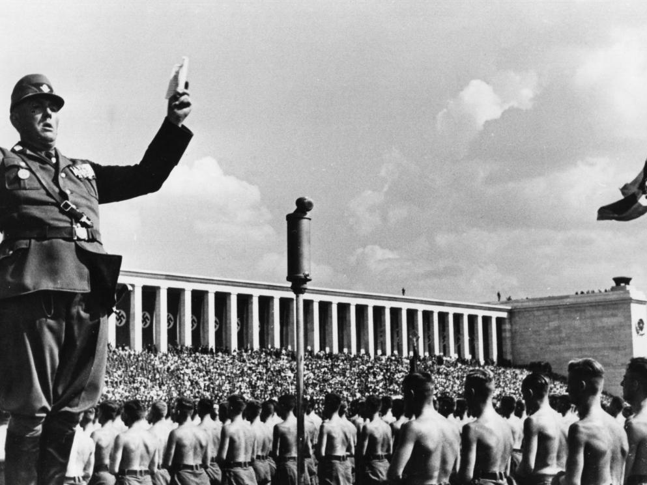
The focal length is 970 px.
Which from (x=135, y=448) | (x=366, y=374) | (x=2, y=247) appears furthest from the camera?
(x=366, y=374)

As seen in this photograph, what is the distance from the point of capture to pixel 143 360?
164 feet

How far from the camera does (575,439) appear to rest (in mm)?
7011

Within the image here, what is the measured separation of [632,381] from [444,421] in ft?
6.18

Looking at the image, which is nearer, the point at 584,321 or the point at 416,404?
the point at 416,404

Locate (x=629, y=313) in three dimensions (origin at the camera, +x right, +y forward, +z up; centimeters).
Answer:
(2405, 7708, -559)

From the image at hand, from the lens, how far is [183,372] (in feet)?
160

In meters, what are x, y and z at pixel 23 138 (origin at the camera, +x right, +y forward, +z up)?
(-1.31, 4.21, 0.45)

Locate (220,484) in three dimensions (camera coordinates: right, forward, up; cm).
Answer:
(-172, 1624, -404)

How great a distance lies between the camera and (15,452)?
12.3 feet

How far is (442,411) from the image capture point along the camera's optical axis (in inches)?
686

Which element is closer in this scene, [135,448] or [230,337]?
[135,448]

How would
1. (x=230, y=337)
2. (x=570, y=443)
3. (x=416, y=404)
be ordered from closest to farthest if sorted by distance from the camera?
(x=570, y=443)
(x=416, y=404)
(x=230, y=337)

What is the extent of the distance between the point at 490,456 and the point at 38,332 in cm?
629

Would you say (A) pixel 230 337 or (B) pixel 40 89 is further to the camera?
(A) pixel 230 337

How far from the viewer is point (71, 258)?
12.9 ft

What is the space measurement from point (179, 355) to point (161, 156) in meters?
52.6

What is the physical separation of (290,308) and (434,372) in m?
16.9

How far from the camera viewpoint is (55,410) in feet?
12.4

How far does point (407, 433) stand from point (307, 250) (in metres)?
1.92

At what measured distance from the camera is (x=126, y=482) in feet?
44.7

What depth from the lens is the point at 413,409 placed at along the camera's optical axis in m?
8.58

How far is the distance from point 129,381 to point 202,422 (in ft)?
95.2
